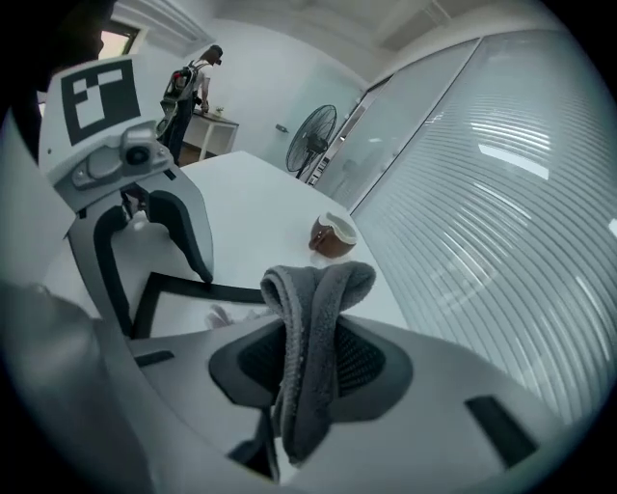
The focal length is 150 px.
From where the camera stands, is the grey cloth at (314, 289) or point (437, 178) closer?

the grey cloth at (314, 289)

I want to know how far point (299, 151) is from the camera.

135.1 cm

What's the depth of point (282, 344) in this frame?

7.5 cm

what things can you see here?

there's a white table, a cloth held in a gripper, a brown and white cup, a black fan, another gripper and a person with a backpack.

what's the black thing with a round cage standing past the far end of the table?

it's a fan.

How far does the grey cloth at (314, 289) sit from point (437, 178)?

54.8 cm

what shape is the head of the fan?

round

